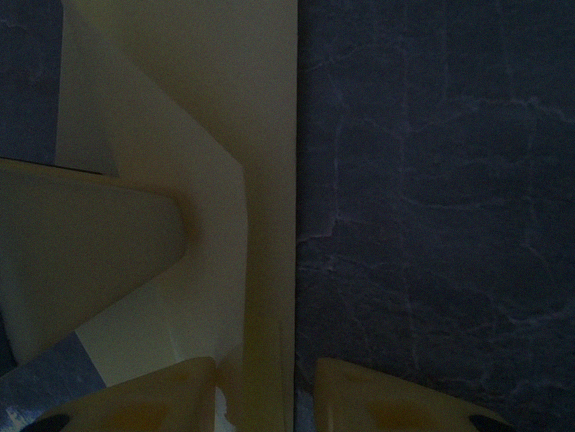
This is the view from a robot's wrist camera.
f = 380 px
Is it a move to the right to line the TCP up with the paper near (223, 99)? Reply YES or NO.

NO

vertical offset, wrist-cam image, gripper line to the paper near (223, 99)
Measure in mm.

Up by 60 mm

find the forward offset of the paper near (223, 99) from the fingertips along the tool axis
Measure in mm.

33 mm

